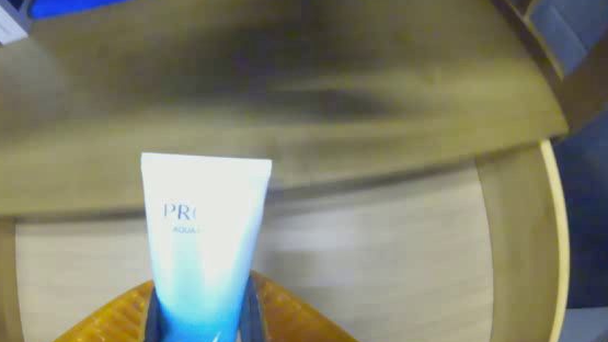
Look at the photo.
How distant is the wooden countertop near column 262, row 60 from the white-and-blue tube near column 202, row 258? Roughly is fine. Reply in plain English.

About 15 centimetres, straight-line.

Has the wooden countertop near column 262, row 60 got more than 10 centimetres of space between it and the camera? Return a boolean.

True

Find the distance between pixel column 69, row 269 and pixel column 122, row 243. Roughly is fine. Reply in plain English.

Roughly 6 centimetres in a straight line.

